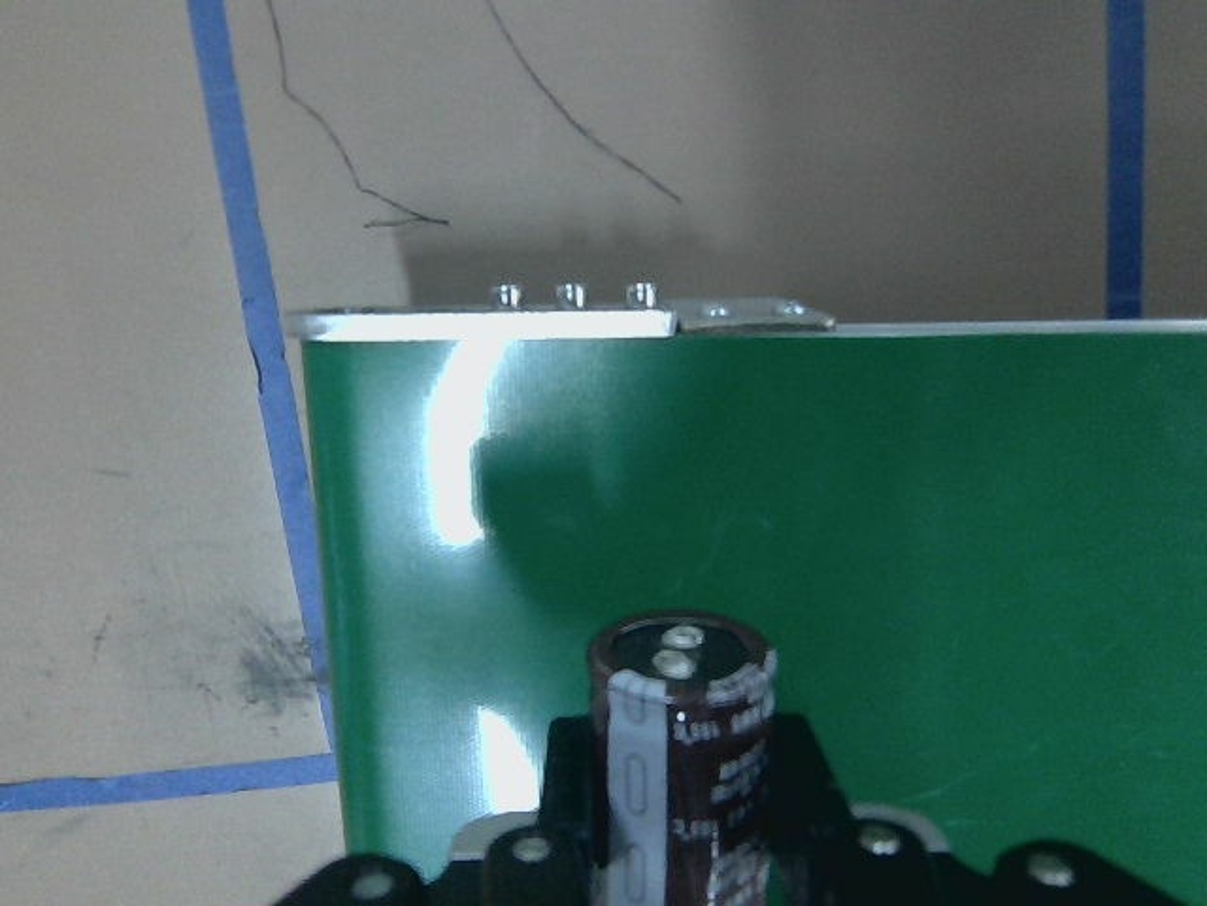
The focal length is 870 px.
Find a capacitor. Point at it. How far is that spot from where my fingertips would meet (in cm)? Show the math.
Where the fingertips would meet: pixel (676, 769), depth: about 16.0 cm
Capacitor: pixel (681, 680), depth: about 12.7 cm
Forward = object depth - fingertip depth = 12.7 - 16.0 = -3.3 cm
Right of the fingertips: about -0.2 cm
Down from the fingertips: about -2.5 cm
Straight-line distance = sqrt(forward^2 + right^2 + down^2) = sqrt((-3.3)^2 + (-0.2)^2 + (-2.5)^2) = 4.1 cm
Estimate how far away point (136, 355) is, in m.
0.255
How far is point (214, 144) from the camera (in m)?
0.242
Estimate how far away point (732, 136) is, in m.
0.239
